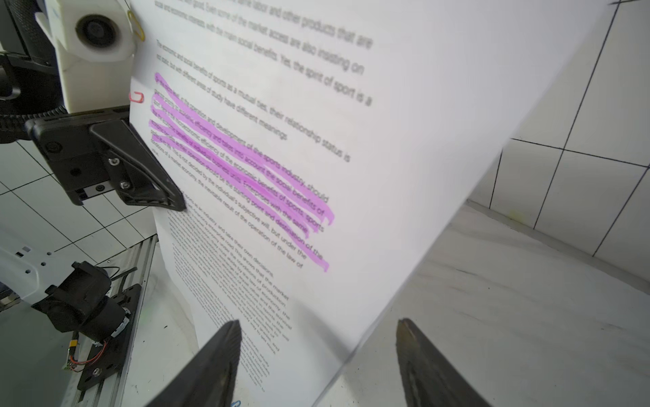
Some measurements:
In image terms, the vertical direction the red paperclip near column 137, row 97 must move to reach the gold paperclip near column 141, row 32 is up.
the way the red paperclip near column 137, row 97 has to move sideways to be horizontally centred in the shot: right.
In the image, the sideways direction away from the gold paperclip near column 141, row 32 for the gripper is right.
